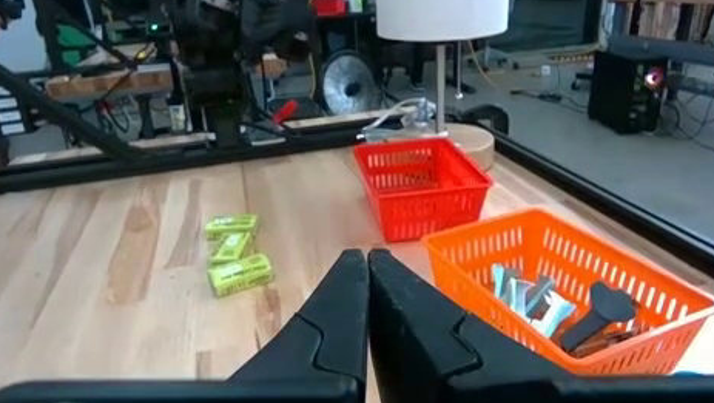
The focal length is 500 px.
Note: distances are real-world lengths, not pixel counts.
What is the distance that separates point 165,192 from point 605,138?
11.422ft

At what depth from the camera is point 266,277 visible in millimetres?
439

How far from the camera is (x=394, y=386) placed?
84mm

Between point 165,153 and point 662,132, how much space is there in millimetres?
3712

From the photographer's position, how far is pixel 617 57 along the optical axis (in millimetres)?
3566

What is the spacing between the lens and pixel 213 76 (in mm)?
668

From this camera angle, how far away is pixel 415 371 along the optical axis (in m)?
0.073

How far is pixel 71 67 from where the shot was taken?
5.528 feet

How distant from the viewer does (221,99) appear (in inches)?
27.49

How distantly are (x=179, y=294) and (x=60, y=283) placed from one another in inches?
4.87

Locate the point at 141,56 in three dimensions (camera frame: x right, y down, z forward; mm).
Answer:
(-719, -482, 1615)

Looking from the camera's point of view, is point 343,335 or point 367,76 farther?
point 367,76

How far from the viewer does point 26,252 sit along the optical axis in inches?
19.90

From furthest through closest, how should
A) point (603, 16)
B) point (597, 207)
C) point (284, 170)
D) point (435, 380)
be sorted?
1. point (603, 16)
2. point (284, 170)
3. point (597, 207)
4. point (435, 380)

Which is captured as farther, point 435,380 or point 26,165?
point 26,165

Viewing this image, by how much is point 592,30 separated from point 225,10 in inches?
180.23

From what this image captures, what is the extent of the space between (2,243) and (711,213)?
109.40 inches

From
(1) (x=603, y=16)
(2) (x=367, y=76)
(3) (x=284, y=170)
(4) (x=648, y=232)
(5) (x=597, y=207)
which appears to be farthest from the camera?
(1) (x=603, y=16)

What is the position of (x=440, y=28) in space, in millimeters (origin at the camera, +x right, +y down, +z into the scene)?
(92, -192, 559)

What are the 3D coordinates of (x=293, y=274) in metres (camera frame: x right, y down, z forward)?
(-0.058, 0.065, 0.449)

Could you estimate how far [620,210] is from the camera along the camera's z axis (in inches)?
20.08

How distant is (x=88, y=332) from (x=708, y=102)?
4.661m

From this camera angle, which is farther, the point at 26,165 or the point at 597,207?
the point at 26,165
